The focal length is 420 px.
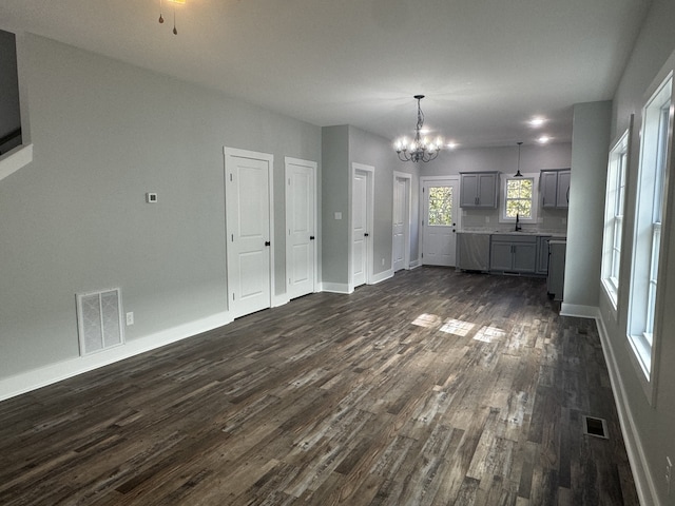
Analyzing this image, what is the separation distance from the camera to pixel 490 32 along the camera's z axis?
3.18 metres

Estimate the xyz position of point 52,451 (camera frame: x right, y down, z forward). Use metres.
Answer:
(-1.67, 1.16, 2.46)

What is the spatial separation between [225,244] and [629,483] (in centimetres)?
427

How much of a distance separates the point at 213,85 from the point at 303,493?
409 centimetres

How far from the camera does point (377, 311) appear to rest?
5.73 meters

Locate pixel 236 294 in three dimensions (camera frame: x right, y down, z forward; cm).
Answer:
(-126, 52, 529)

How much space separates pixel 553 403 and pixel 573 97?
3.75m

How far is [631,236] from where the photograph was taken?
2990mm

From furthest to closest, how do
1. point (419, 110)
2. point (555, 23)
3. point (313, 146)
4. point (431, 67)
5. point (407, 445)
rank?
point (313, 146), point (419, 110), point (431, 67), point (555, 23), point (407, 445)

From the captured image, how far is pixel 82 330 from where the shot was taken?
3.62 metres

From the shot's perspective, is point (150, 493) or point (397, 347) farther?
point (397, 347)

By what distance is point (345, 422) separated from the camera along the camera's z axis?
2797 mm

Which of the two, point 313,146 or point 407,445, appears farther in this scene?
point 313,146

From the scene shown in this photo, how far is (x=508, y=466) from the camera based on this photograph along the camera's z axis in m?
2.32

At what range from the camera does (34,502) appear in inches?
80.0

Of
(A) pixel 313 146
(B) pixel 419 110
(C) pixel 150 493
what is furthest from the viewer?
(A) pixel 313 146

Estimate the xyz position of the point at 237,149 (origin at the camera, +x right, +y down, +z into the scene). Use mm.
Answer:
(-1223, -1275, 5168)

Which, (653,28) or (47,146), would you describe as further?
(47,146)

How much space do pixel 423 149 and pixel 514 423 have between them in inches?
153

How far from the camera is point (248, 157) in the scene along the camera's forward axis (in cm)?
536

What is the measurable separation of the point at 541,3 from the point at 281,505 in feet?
10.9

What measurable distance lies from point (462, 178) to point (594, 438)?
7503mm

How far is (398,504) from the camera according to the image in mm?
2018
